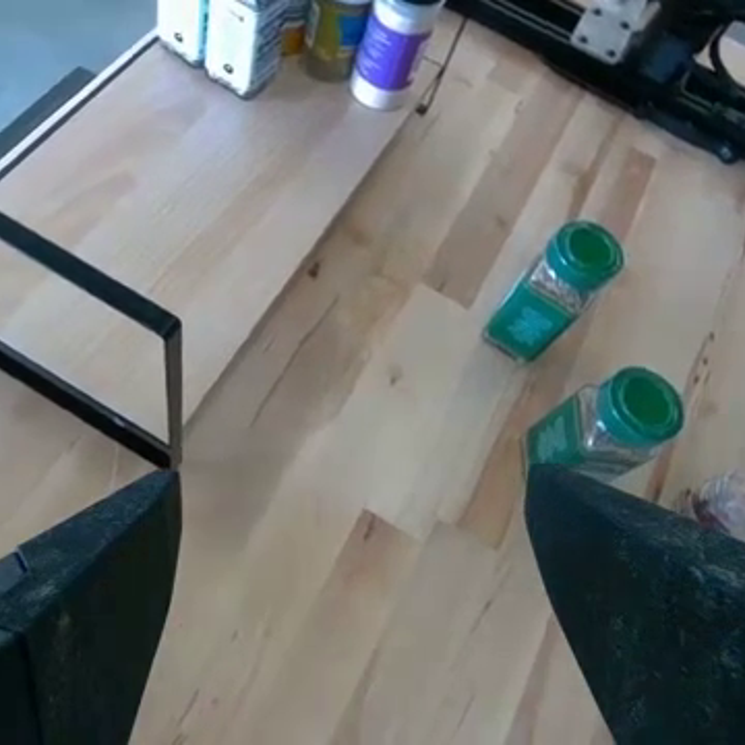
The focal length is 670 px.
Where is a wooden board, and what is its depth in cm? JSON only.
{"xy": [361, 630], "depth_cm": 39.2}
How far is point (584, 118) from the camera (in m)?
0.631
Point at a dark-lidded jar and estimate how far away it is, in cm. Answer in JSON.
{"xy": [578, 261], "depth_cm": 40.3}
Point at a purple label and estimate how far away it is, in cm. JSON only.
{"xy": [390, 48], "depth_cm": 47.7}
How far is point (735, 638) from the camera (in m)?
0.062
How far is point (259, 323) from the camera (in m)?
0.426
